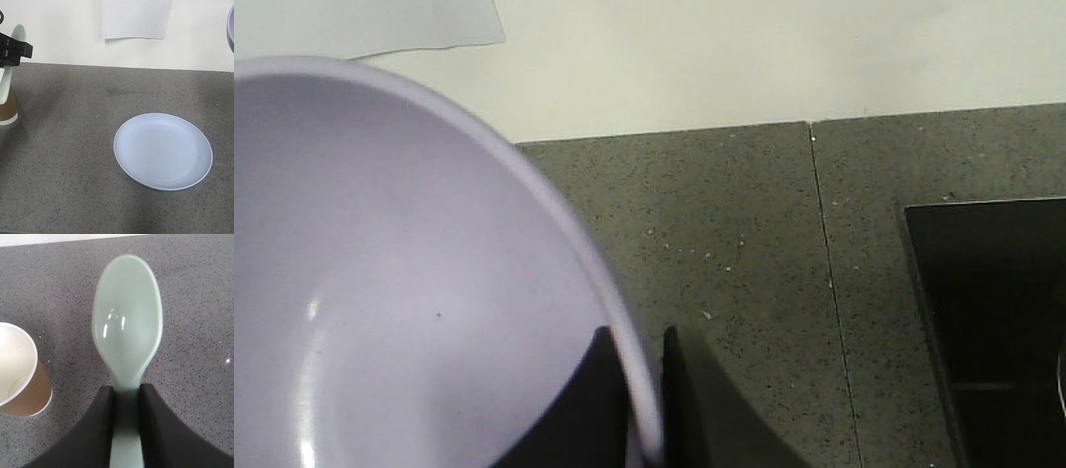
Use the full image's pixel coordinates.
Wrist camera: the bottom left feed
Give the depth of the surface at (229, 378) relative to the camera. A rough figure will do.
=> 36 centimeters
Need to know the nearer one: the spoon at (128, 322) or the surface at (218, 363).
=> the spoon at (128, 322)
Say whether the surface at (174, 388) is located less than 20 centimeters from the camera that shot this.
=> no
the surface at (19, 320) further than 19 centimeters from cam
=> yes
